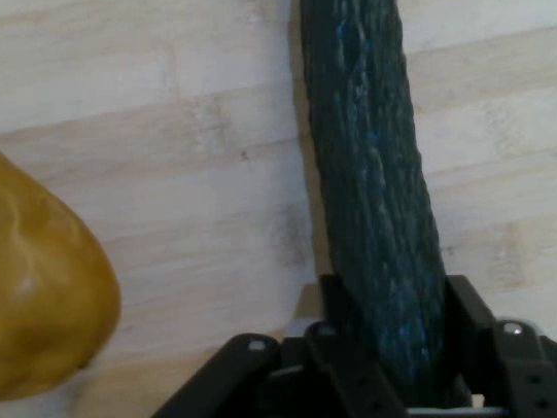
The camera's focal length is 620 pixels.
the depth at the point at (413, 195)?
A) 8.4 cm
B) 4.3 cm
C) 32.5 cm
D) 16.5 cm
D

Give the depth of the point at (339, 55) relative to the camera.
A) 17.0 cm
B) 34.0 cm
A

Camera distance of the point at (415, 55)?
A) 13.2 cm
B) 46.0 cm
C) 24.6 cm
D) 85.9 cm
C

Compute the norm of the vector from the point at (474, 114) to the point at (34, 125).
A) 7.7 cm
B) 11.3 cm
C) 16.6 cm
C

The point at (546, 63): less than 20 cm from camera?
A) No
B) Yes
A

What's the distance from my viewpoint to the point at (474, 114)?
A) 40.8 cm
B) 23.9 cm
B

